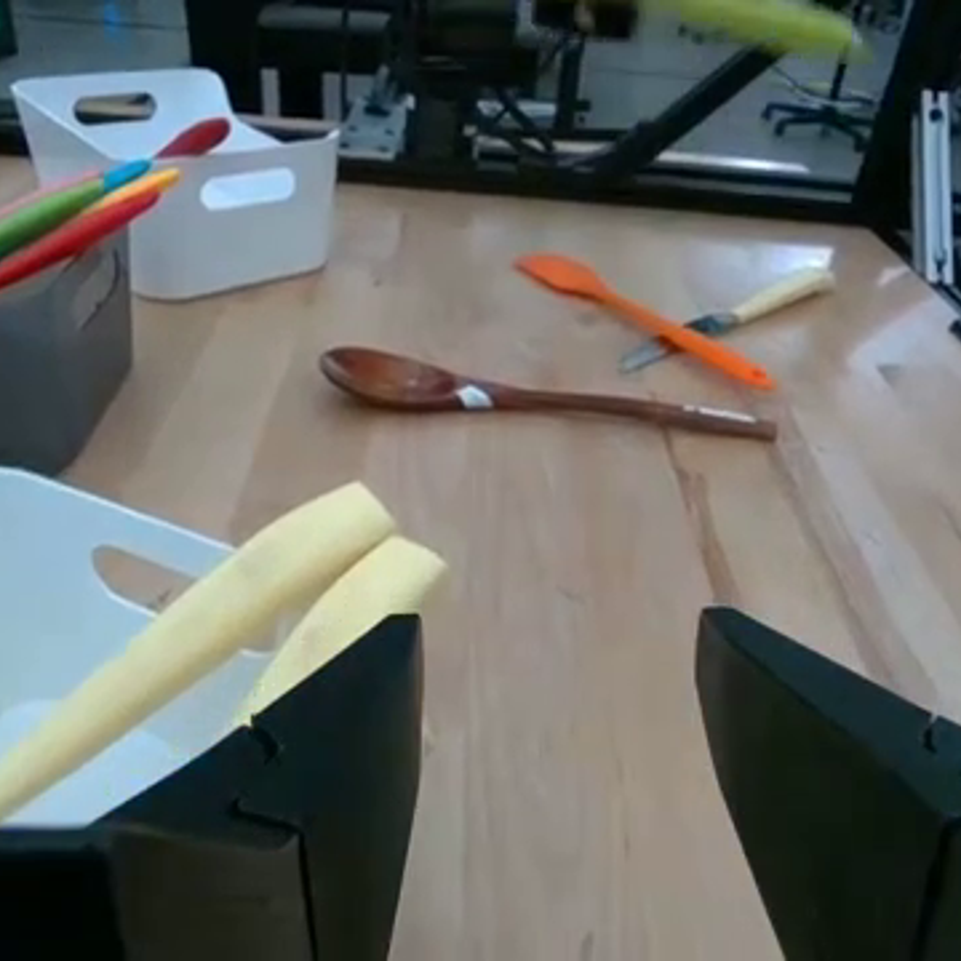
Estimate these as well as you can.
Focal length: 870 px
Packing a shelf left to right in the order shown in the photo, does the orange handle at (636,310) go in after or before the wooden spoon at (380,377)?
after
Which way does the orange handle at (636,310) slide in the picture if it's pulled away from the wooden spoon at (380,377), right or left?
right
